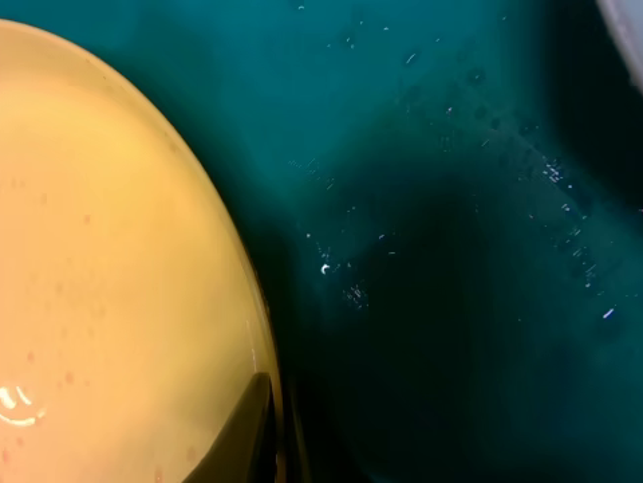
| the spot at x=94, y=318 depth estimate | 11.2cm |
| farther of the spot at x=97, y=39 and the spot at x=635, y=306 | the spot at x=97, y=39 |
| spatial distance the spot at x=635, y=306 to the spot at x=512, y=444 | 3.6cm |
| the spot at x=512, y=444 depth (from camera) | 9.3cm |
| spatial distance the spot at x=452, y=243 to the spot at x=241, y=372 | 5.6cm |
| depth reading for the spot at x=241, y=372 | 10.1cm |
